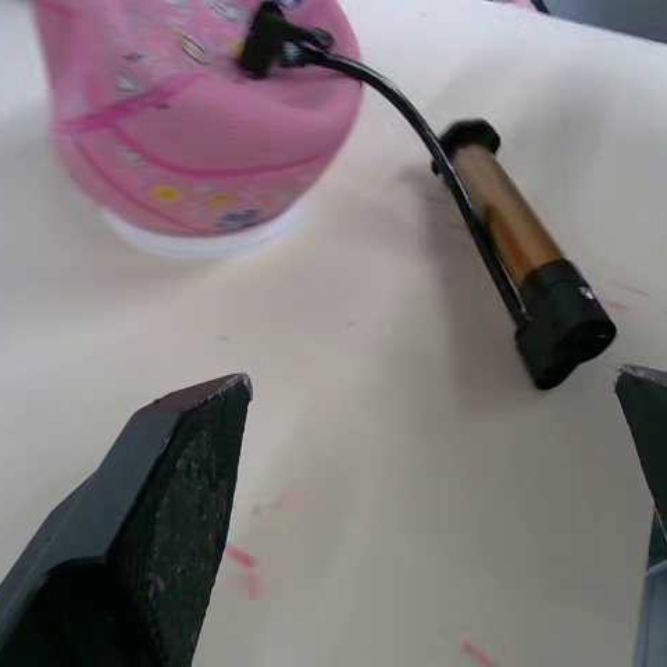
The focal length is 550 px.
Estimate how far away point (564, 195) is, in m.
0.352
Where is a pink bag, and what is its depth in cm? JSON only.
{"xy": [179, 145], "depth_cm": 20.1}
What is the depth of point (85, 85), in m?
0.183
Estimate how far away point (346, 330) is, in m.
0.251
